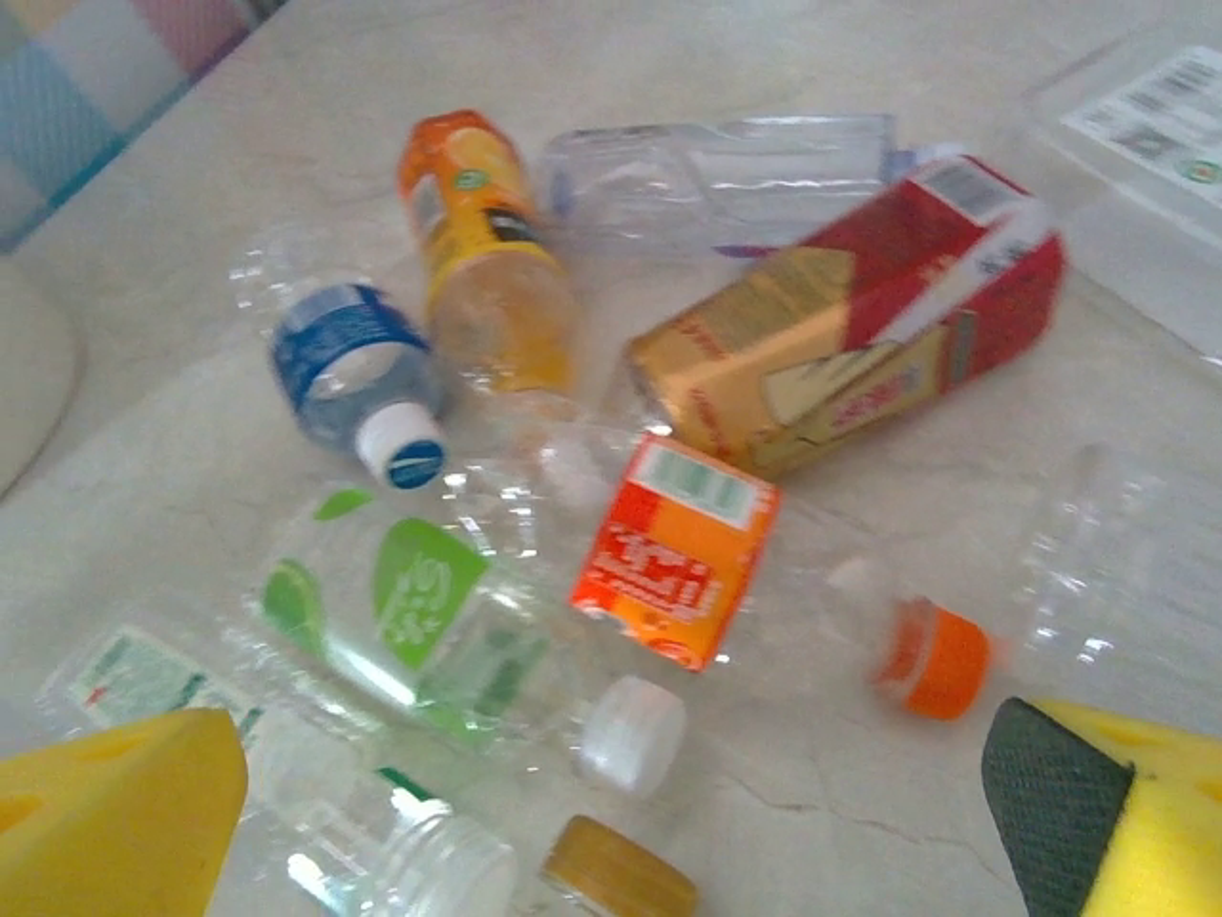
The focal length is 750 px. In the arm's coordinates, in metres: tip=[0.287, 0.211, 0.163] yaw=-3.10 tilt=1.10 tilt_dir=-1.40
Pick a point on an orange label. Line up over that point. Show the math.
Orange label: at (684, 530)
Going straight down, the gripper lands at: (745, 886)
Gap right in the image ≈ 0.000 m
Gap up in the image ≈ 0.075 m
Image right, in the arm's axes = (cos(yaw), sin(yaw)) = (cos(-3.10), sin(-3.10)) = (-0.999, -0.042)
Image up, in the arm's axes = (-sin(yaw), cos(yaw)) = (0.042, -0.999)
Move = gap right × image right + gap up × image up = 0.000 × (-0.999, -0.042) + 0.075 × (0.042, -0.999) = (0.003, -0.075) m
Goal = tip + move = (0.287, 0.211) + (0.003, -0.075) = (0.290, 0.136) m
Length of the move = √(0.003² + (-0.075)²) = 0.075 m
Lined up already (within 0.02 m)? 0.075 ≥ 0.02, so no
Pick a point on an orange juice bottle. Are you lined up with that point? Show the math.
Orange juice bottle: at (503, 304)
Going straight down, the gripper lands at: (745, 886)
Gap right in the image ≈ -0.067 m
Gap up in the image ≈ 0.199 m
Image right, in the arm's axes = (cos(yaw), sin(yaw)) = (cos(-3.10), sin(-3.10)) = (-0.999, -0.042)
Image up, in the arm's axes = (-sin(yaw), cos(yaw)) = (0.042, -0.999)
Move = gap right × image right + gap up × image up = -0.067 × (-0.999, -0.042) + 0.199 × (0.042, -0.999) = (0.075, -0.196) m
Goal = tip + move = (0.287, 0.211) + (0.075, -0.196) = (0.362, 0.015) m
Length of the move = √(0.075² + (-0.196)²) = 0.210 m
Lined up (within 0.02 m)? 0.210 ≥ 0.02, so no
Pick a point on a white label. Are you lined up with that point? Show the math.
White label: at (1159, 123)
Going straight down, the gripper lands at: (745, 886)
Gap right in the image ≈ 0.174 m
Gap up in the image ≈ 0.217 m
Image right, in the arm's axes = (cos(yaw), sin(yaw)) = (cos(-3.10), sin(-3.10)) = (-0.999, -0.042)
Image up, in the arm's axes = (-sin(yaw), cos(yaw)) = (0.042, -0.999)
Move = gap right × image right + gap up × image up = 0.174 × (-0.999, -0.042) + 0.217 × (0.042, -0.999) = (-0.165, -0.224) m
Goal = tip + move = (0.287, 0.211) + (-0.165, -0.224) = (0.122, -0.013) m
Length of the move = √((-0.165)² + (-0.224)²) = 0.278 m
Lined up (within 0.02 m)? 0.278 ≥ 0.02, so no
